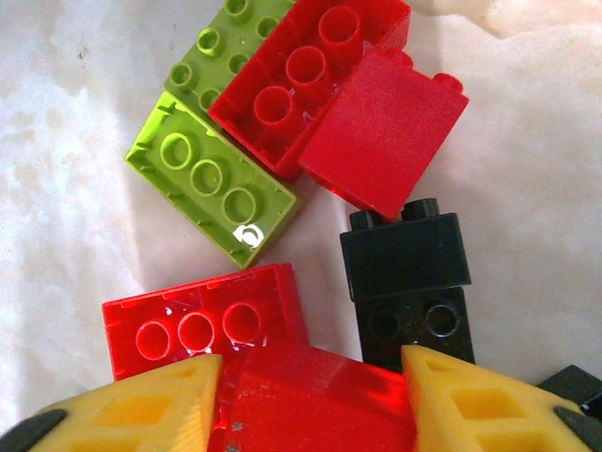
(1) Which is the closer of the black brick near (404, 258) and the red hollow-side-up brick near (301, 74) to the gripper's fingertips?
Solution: the black brick
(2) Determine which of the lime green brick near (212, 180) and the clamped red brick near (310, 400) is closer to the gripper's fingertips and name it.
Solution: the clamped red brick
